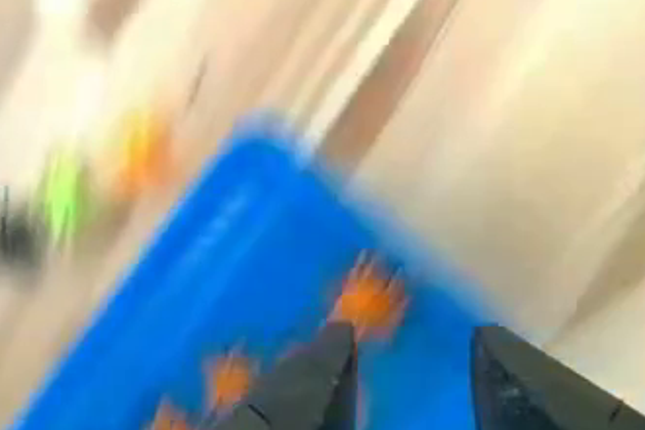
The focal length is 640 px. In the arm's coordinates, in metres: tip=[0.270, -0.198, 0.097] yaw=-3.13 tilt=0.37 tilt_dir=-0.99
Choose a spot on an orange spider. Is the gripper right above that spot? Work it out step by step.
Orange spider: pixel (372, 300)
Spot straight below the gripper: (457, 293)
Gap right in the image ~ -0.028 m
Gap up in the image ~ -0.004 m
Image right, in the arm's axes = (cos(yaw), sin(yaw)) = (cos(-3.13), sin(-3.13)) = (-1.000, -0.012)
Image up, in the arm's axes = (-sin(yaw), cos(yaw)) = (0.012, -1.000)
Move = gap right * image right + gap up * image up = -0.028 * (-1.000, -0.012) + (-0.004) * (0.012, -1.000) = (0.028, 0.004) m
Target = tip + move = (0.270, -0.198) + (0.028, 0.004) = (0.298, -0.194) m
Distance to move = sqrt(0.028**2 + 0.004**2) = 0.028 m
Lined up (within 0.02 m)? 0.028 >= 0.02, so no
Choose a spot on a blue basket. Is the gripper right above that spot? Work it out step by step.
Blue basket: pixel (233, 280)
Spot straight below the gripper: (457, 293)
Gap right in the image ~ -0.077 m
Gap up in the image ~ 0.003 m
Image right, in the arm's axes = (cos(yaw), sin(yaw)) = (cos(-3.13), sin(-3.13)) = (-1.000, -0.012)
Image up, in the arm's axes = (-sin(yaw), cos(yaw)) = (0.012, -1.000)
Move = gap right * image right + gap up * image up = -0.077 * (-1.000, -0.012) + 0.003 * (0.012, -1.000) = (0.077, -0.002) m
Target = tip + move = (0.270, -0.198) + (0.077, -0.002) = (0.347, -0.200) m
Distance to move = sqrt(0.077**2 + (-0.002)**2) = 0.077 m
Lined up (within 0.02 m)? 0.077 >= 0.02, so no
